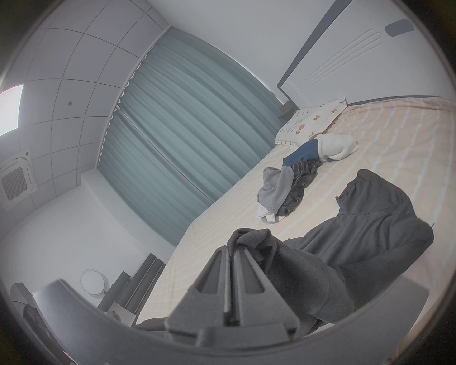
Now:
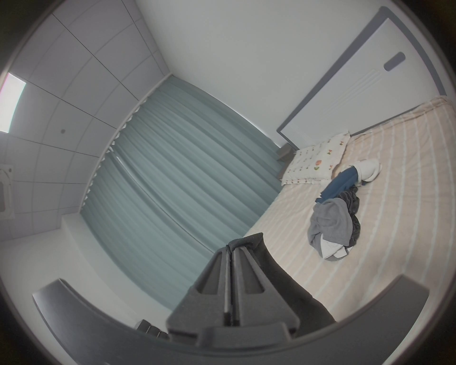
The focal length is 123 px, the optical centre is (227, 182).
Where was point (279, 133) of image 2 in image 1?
[279, 89]
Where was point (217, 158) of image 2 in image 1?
[216, 111]
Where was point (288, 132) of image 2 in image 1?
[288, 89]
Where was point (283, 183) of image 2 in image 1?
[275, 142]
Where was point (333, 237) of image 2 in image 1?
[262, 200]
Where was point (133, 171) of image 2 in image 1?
[140, 126]
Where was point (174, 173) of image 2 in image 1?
[176, 126]
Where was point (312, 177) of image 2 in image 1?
[294, 141]
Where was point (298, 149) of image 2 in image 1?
[298, 109]
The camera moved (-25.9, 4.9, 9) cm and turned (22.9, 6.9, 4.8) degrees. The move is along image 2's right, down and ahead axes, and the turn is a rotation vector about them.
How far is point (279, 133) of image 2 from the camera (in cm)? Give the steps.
In image 1: (279, 89)
Lens distortion: too large to triangulate
Depth ≈ 134.5 cm
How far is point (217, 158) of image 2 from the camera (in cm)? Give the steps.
In image 1: (216, 111)
Lens distortion: too large to triangulate
Depth ≈ 160.5 cm
